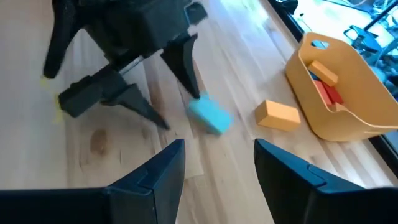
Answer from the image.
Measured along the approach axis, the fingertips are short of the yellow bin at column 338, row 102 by 29 cm.
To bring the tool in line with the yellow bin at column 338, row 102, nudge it right.
